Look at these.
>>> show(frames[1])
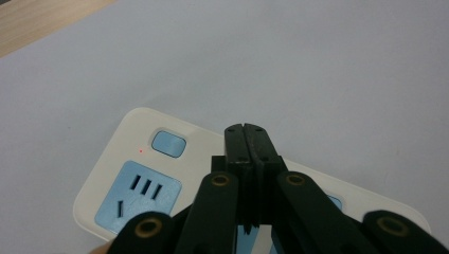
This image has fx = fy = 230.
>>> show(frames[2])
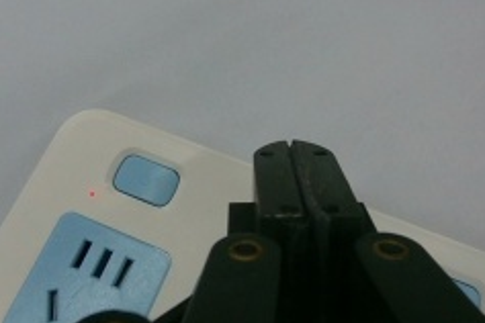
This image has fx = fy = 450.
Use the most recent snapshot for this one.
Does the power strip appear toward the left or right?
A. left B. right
A
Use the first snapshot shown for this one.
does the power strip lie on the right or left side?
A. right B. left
B
